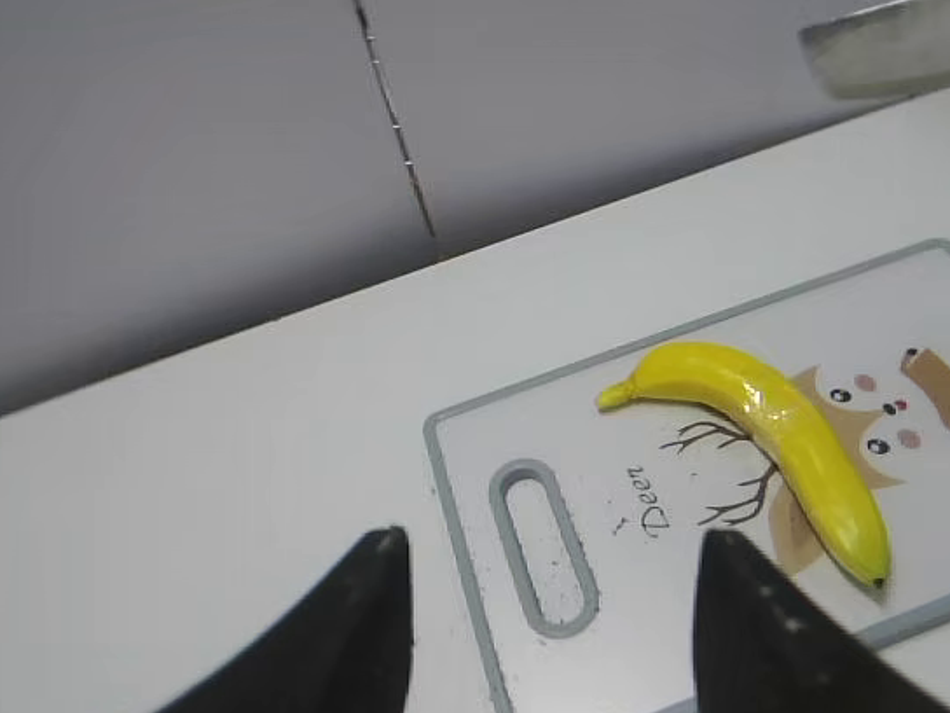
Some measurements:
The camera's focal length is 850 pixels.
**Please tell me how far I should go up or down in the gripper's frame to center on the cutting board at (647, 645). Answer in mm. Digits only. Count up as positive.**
-208

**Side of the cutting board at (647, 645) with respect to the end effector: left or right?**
right

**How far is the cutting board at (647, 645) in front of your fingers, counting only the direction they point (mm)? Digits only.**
252

